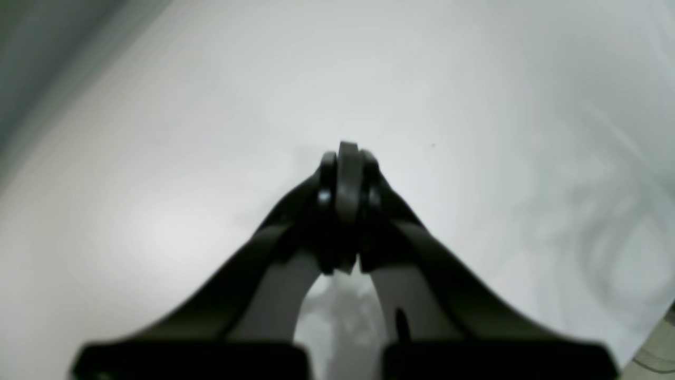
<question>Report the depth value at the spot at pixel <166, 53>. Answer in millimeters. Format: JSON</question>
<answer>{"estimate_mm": 431}</answer>
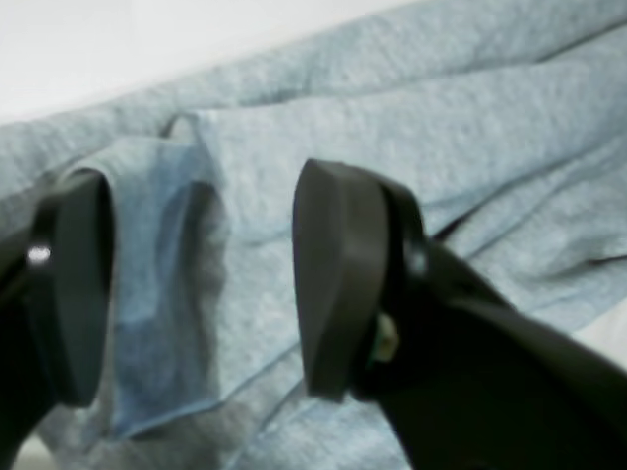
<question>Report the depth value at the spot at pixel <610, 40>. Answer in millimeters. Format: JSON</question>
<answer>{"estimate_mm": 262}</answer>
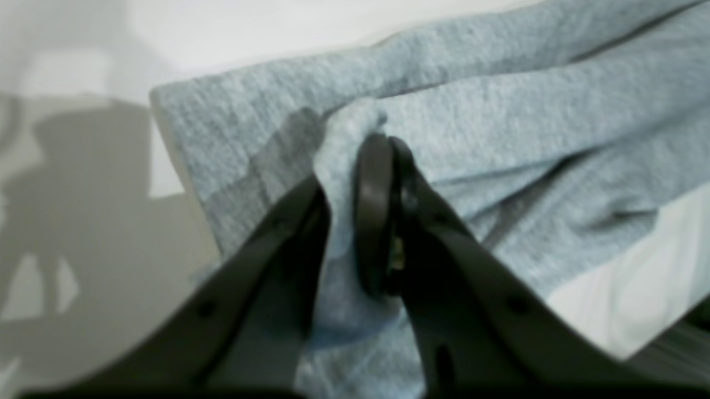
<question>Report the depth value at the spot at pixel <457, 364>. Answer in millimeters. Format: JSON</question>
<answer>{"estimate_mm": 73}</answer>
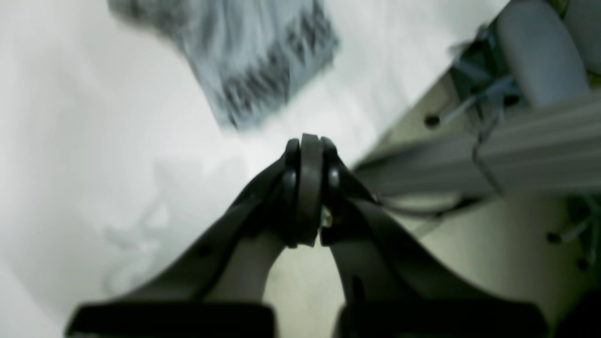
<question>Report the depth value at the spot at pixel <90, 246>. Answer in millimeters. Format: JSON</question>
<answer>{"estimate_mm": 237}</answer>
